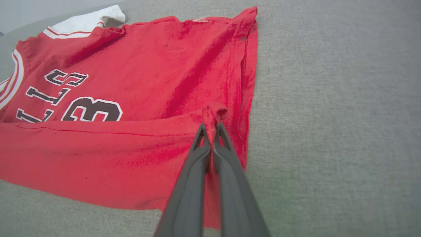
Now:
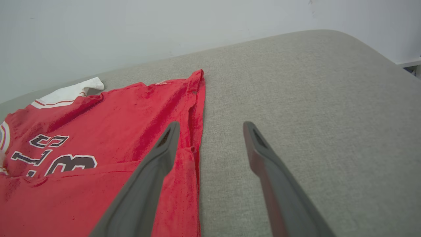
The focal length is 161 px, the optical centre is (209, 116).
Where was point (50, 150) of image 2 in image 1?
[68, 89]
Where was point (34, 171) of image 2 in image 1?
[51, 111]
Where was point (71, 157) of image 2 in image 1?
[93, 101]
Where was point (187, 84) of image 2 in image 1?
[236, 25]
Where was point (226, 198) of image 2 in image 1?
[280, 180]
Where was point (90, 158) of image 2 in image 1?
[115, 105]
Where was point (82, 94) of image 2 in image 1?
[100, 24]
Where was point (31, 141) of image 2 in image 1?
[47, 76]
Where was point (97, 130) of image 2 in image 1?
[120, 72]
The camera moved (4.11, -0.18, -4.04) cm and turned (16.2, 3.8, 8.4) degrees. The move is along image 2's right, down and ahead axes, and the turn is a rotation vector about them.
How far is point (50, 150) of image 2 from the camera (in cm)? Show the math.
Match in image 1: (68, 89)
Lens distortion: too large to triangulate
Depth by eye ≈ 23.3 cm
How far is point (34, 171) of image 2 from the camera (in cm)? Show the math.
Match in image 1: (51, 111)
Lens distortion: too large to triangulate
Depth by eye ≈ 21.3 cm
